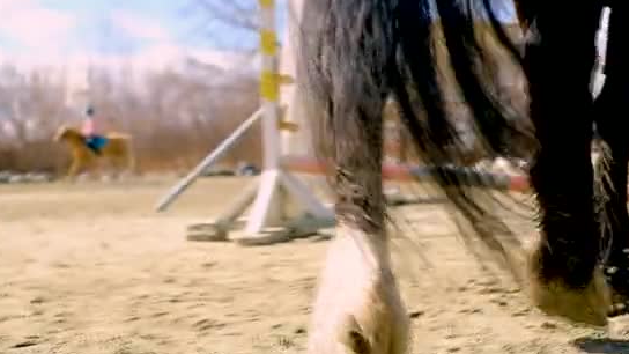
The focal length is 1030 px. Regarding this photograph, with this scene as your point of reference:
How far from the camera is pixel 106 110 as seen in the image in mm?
27312

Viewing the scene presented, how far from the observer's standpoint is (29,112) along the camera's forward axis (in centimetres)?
2588

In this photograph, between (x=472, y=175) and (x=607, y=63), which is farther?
(x=607, y=63)

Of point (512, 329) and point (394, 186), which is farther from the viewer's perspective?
point (512, 329)

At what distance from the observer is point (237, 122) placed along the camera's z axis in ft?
84.6

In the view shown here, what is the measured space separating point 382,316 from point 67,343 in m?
1.11

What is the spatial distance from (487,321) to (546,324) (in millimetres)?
161

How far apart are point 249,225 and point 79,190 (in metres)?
9.30

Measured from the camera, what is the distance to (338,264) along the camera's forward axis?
1600 mm

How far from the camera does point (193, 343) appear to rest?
7.62ft

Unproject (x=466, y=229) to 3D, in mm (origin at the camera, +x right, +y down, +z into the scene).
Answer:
(265, 92, 1805)

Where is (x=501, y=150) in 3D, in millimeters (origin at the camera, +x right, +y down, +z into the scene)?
(332, -46, 1841)

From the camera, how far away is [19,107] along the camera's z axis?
2597 centimetres

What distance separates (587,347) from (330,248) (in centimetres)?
76

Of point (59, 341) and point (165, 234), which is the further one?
point (165, 234)

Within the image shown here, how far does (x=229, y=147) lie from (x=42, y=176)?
1586 centimetres

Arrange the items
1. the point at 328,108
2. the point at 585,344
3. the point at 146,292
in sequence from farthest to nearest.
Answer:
1. the point at 146,292
2. the point at 585,344
3. the point at 328,108

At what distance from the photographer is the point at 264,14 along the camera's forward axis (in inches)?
192

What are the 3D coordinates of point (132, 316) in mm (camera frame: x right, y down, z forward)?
(-479, 366, 2720)

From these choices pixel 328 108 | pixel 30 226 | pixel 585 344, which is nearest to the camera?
pixel 328 108

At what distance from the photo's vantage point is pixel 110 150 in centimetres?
1886

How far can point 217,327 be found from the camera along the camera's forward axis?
2526 millimetres

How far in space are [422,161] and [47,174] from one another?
2100 cm
